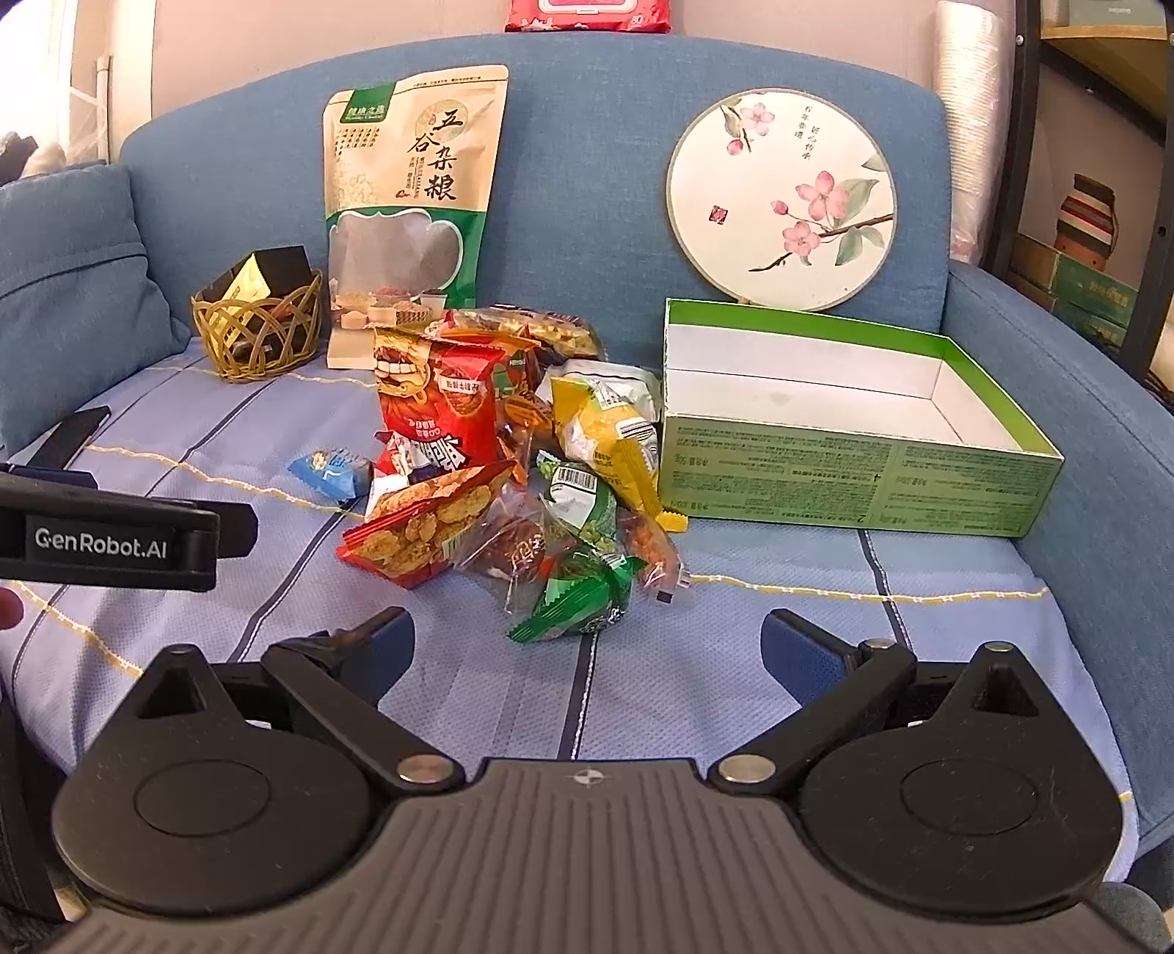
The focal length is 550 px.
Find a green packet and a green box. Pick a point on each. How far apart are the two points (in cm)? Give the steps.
Green packet: at (588, 588), depth ≈ 22.8 cm
Green box: at (752, 389), depth ≈ 45.5 cm
Offset in the image plane ≈ 18.7 cm
Depth offset = 45.5 − 22.8 = 22.7 cm
Total distance = √(offset in the image plane² + depth offset²) = √(18.7² + 22.7²) = 29.4 cm
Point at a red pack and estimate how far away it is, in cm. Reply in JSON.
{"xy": [527, 15], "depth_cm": 39.2}
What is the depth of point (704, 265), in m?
0.440
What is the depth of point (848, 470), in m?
0.285
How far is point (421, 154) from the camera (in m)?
0.395
